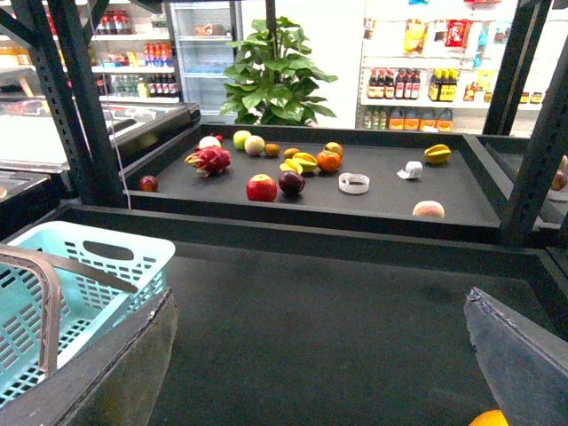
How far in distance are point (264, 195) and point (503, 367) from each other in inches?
39.44

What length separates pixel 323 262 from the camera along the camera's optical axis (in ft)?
2.770

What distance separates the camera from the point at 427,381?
58.0cm

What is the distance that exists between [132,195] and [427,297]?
81.8 centimetres

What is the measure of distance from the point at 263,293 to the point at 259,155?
0.797 meters

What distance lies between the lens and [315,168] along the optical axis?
1.273 metres

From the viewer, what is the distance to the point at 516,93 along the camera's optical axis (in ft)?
5.195

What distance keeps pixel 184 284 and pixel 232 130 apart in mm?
1009

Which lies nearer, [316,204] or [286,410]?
[286,410]

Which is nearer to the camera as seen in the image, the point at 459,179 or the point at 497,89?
the point at 459,179

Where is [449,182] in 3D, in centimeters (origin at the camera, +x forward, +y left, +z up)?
(119.7, -56.2, 11.9)

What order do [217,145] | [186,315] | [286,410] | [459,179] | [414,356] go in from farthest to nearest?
1. [217,145]
2. [459,179]
3. [186,315]
4. [414,356]
5. [286,410]

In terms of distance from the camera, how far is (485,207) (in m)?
1.049

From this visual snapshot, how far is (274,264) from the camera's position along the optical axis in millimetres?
842

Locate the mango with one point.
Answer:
[488,417]

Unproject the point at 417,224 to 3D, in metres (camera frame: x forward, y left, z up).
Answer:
(0.876, -0.331, -0.017)

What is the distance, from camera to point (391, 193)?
1141mm

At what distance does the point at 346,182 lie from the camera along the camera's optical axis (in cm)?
118.1
